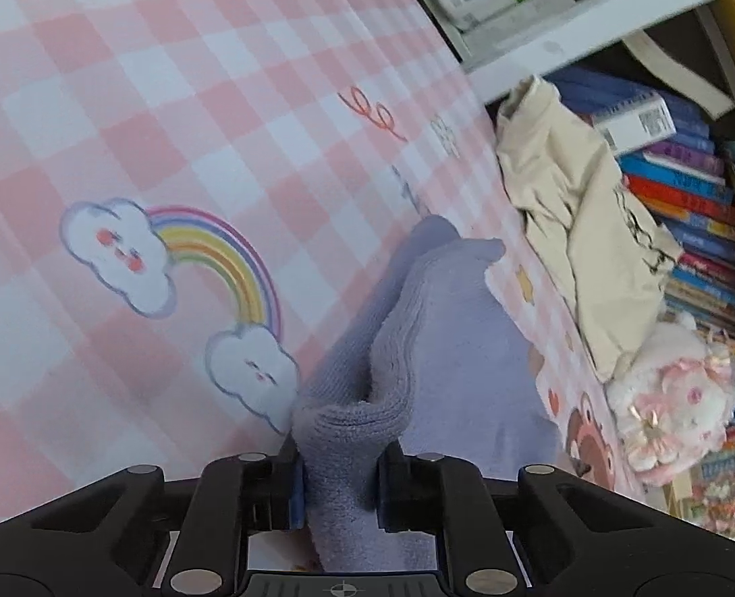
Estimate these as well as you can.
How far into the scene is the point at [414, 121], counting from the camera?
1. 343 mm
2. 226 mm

1.

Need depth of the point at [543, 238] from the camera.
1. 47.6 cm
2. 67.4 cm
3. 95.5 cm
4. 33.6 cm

1.

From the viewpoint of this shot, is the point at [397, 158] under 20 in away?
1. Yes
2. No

1.

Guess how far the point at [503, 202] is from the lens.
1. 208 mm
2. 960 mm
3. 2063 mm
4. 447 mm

4.

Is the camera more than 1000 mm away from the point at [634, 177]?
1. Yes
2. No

2.

